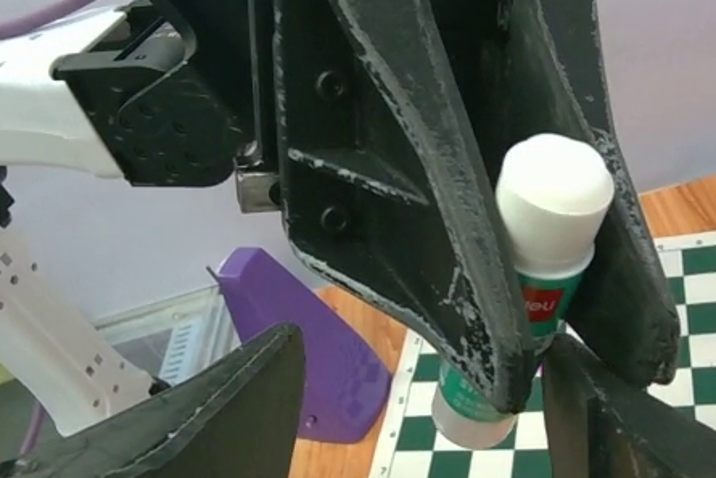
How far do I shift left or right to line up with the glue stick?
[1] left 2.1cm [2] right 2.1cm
2
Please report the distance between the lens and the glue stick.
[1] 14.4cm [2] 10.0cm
2
